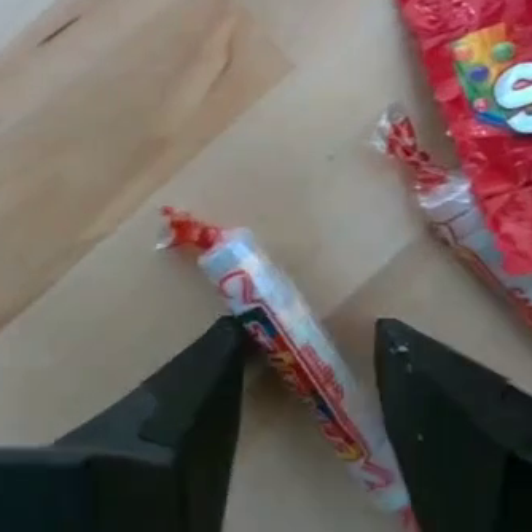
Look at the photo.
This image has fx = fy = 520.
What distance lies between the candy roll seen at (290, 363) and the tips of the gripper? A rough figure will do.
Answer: 11 millimeters.
